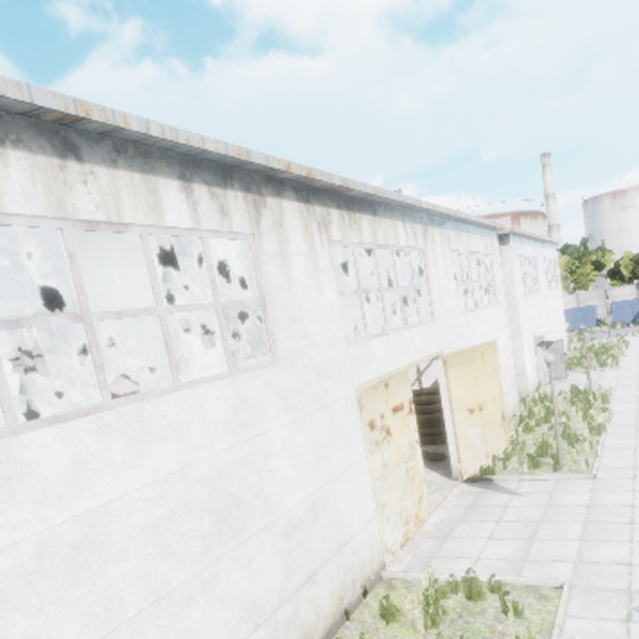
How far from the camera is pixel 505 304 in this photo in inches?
961

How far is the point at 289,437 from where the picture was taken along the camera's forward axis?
9399 millimetres

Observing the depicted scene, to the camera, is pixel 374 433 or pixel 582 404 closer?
pixel 374 433

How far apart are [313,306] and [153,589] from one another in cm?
565

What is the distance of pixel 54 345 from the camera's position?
24.7 meters

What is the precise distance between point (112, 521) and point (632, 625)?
780cm

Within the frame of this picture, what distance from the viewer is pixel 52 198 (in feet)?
21.5

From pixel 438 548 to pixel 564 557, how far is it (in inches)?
110

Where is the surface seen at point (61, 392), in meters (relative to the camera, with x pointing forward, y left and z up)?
(24.44, 10.39, -3.13)

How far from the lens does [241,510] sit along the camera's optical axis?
26.6 ft

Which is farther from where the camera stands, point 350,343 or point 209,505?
point 350,343

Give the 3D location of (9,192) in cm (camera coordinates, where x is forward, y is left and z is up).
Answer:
(617, 296, 116)

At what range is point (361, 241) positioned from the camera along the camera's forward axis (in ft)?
42.3

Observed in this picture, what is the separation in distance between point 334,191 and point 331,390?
13.5ft

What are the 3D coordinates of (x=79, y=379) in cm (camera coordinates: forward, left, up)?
(2524, 997, -270)

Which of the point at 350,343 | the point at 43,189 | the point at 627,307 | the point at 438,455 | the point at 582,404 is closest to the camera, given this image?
the point at 43,189

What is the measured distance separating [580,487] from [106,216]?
13038 millimetres

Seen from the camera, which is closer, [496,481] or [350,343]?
[350,343]

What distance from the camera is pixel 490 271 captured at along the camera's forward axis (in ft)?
76.5

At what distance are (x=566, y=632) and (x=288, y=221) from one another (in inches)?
325

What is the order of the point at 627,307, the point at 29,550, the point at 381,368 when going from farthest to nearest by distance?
the point at 627,307
the point at 381,368
the point at 29,550

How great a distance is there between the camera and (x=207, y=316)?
106 feet

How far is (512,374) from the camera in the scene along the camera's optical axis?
79.0 feet
